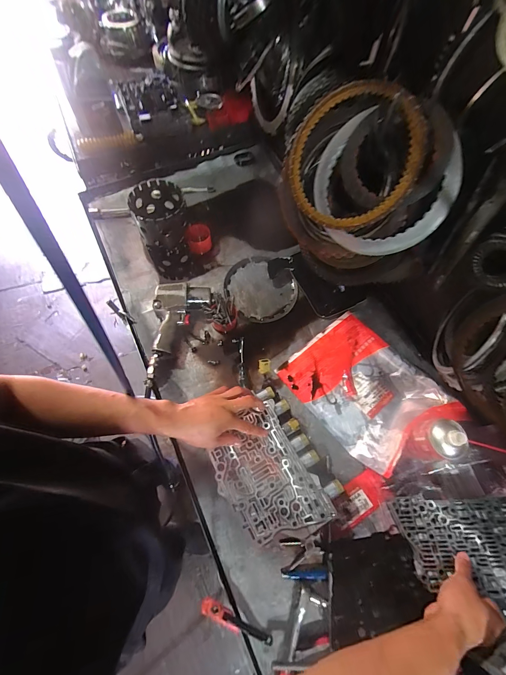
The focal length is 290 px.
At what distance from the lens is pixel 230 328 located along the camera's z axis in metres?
0.732

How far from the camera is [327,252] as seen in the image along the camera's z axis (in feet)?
1.450

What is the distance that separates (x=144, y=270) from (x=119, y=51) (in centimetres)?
157.0

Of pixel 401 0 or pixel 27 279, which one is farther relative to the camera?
pixel 27 279

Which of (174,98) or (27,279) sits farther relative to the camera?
(27,279)

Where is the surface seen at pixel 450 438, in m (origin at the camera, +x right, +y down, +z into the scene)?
(0.306, 0.156, 0.454)

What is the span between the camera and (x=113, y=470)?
433 millimetres

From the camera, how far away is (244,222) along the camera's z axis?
1246 millimetres

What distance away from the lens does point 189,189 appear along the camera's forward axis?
0.934 metres

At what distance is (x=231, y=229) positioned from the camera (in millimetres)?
1287

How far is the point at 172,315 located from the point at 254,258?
0.283m

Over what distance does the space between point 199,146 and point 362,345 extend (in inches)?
34.50

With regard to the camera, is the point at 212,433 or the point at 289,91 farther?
the point at 289,91

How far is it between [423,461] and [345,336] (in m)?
0.304

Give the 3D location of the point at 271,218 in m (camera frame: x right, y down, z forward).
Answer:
(0.078, -0.498, 1.221)

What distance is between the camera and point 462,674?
16.27 inches

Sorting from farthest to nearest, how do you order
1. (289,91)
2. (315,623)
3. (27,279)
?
(27,279) → (289,91) → (315,623)

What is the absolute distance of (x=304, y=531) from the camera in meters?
0.474

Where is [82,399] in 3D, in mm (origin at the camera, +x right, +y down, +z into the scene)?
(-249, 90, 426)

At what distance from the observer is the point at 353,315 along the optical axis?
0.741 meters

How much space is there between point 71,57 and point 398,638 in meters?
1.553

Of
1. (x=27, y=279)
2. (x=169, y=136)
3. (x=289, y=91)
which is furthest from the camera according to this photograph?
(x=27, y=279)

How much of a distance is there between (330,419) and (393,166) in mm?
472
